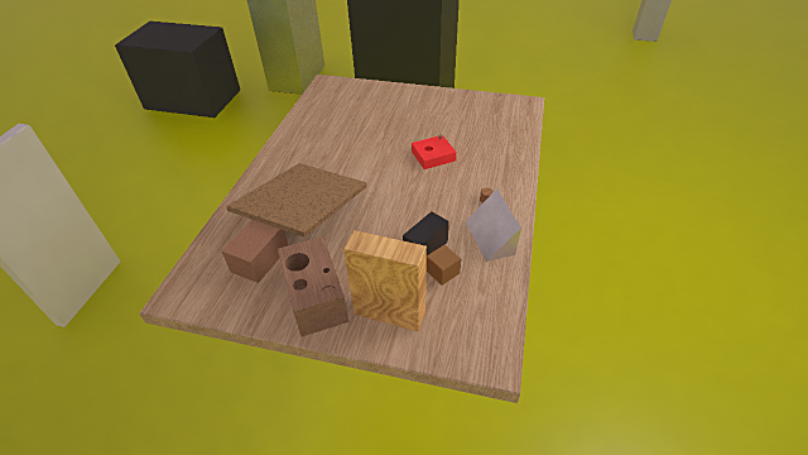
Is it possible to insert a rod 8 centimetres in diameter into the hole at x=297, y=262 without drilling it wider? No.
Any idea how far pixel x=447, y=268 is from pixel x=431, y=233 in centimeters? 7 centimetres.
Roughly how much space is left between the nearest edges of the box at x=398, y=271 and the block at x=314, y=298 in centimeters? 1 centimetre.
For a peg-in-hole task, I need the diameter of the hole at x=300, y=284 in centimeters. 2 centimetres.
